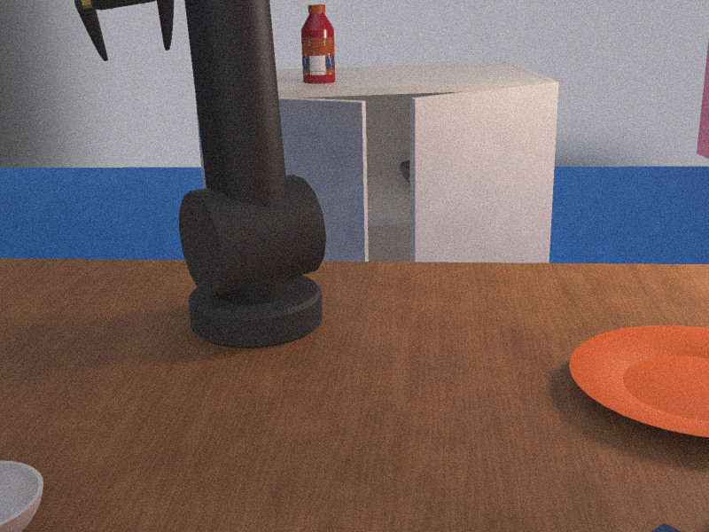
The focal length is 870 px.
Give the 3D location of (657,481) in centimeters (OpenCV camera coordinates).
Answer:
(21.0, 14.9, 60.3)

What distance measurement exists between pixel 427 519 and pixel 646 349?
0.32 meters

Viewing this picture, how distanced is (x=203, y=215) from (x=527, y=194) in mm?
835

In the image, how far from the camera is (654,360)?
775mm

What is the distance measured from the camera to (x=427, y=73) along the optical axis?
164.2cm

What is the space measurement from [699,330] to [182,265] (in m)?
0.59

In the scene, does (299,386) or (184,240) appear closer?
(299,386)

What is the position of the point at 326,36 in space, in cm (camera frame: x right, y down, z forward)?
(-4.8, -39.7, 150.7)

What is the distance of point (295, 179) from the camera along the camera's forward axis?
33.70 inches

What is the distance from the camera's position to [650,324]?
0.86m

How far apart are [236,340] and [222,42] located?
27.3 cm

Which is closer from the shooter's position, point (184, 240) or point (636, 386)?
point (636, 386)

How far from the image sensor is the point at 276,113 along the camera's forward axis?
2.680 feet

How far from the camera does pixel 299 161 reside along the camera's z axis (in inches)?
54.80

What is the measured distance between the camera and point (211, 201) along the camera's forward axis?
801 mm

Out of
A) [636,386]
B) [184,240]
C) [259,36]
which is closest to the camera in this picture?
[636,386]

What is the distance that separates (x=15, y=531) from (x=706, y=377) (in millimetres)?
553

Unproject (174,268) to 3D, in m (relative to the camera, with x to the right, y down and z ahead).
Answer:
(-0.218, 0.003, 1.055)

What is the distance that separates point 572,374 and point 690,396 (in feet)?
0.31

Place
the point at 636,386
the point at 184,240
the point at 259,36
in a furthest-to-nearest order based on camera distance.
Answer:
the point at 184,240 > the point at 259,36 > the point at 636,386

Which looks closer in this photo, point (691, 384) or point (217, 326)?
point (691, 384)

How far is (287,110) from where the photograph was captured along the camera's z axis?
137.2cm

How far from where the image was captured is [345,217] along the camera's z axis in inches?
54.71
